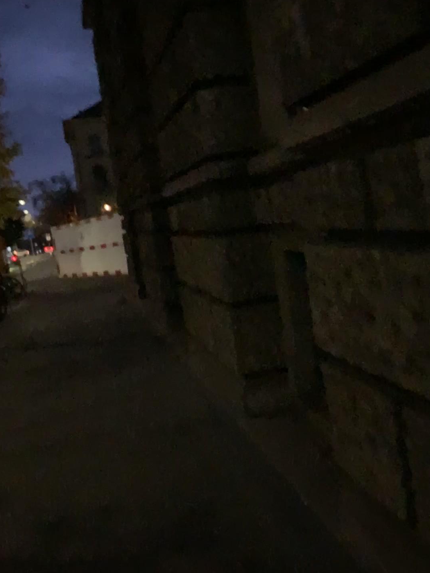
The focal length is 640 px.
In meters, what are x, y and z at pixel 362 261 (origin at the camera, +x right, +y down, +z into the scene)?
(0.51, -0.09, 2.21)

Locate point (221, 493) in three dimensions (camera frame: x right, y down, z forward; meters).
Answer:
(0.03, 1.08, 3.44)

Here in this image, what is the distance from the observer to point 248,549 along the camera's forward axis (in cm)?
284

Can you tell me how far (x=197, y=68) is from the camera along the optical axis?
166 inches

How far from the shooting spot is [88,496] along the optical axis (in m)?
3.71

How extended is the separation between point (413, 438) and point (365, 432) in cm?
39

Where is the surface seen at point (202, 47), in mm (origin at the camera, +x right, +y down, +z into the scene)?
(-81, -1592, 4203)

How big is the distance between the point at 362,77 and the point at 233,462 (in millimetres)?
2519

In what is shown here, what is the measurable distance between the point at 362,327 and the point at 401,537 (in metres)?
0.74

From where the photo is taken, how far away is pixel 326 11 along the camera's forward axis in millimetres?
2052

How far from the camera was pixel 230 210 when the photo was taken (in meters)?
4.45

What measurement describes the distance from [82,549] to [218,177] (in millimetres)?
2507

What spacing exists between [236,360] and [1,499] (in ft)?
5.52

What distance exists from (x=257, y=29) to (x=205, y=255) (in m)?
1.66

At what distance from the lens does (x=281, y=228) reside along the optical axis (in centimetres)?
395

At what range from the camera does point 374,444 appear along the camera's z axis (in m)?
2.35

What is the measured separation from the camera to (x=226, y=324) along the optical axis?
4.52 meters

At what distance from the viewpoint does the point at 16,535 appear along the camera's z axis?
3.38 m
